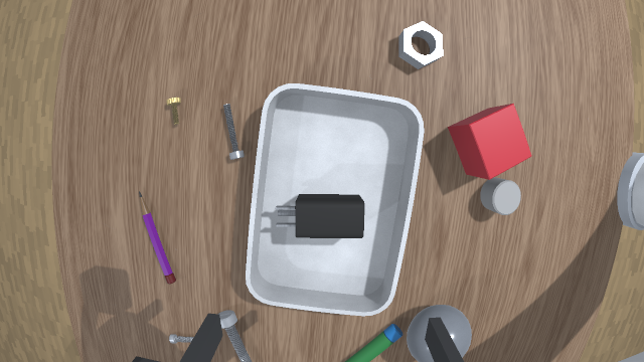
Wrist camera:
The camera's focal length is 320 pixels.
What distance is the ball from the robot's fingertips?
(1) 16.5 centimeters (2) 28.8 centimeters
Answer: (1)
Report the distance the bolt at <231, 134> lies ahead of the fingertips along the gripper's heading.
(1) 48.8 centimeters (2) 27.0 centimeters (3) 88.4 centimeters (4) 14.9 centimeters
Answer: (4)
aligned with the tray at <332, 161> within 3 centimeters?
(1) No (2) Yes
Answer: (1)
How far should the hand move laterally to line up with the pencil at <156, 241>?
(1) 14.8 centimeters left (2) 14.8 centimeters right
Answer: (1)
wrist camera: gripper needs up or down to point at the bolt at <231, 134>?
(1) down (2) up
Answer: (2)
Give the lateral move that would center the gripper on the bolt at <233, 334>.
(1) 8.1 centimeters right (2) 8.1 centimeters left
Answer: (2)
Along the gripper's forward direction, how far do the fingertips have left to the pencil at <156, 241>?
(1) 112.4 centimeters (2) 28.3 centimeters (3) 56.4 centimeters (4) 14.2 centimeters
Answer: (4)
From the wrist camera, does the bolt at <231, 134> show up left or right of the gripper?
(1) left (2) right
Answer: (1)
